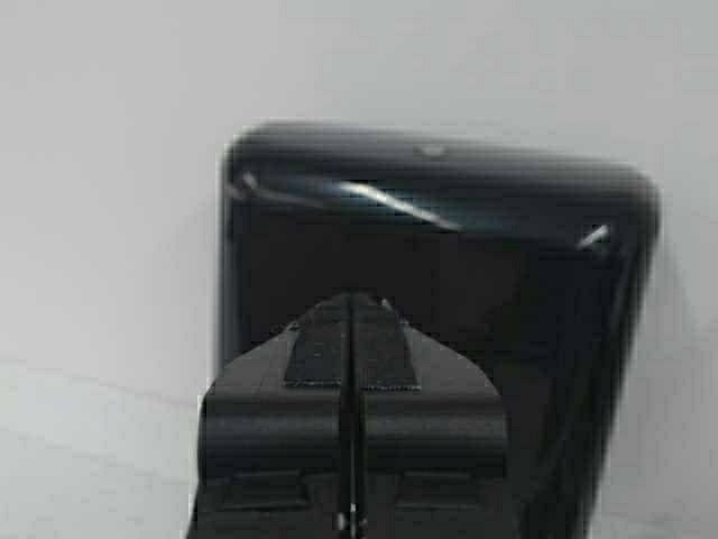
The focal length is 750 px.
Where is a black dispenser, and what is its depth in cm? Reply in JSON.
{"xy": [448, 248], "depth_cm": 48.6}
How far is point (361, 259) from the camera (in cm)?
50.5
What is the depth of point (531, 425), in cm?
50.8
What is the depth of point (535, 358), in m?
0.493
